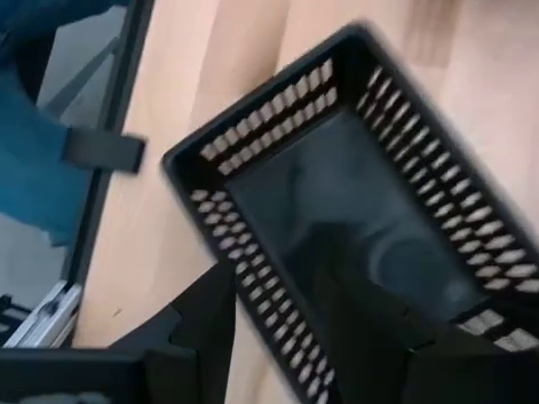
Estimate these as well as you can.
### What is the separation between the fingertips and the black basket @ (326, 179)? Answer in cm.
The gap is 11.2 centimetres.

